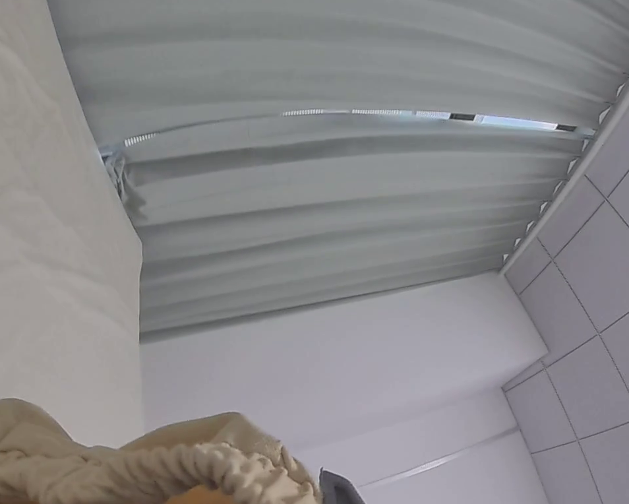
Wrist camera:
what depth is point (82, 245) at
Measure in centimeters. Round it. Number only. 86
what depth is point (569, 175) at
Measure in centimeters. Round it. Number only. 191
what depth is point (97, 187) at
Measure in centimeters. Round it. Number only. 104
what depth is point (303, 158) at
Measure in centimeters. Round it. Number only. 138
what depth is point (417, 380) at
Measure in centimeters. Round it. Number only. 215
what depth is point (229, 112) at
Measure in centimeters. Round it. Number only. 118
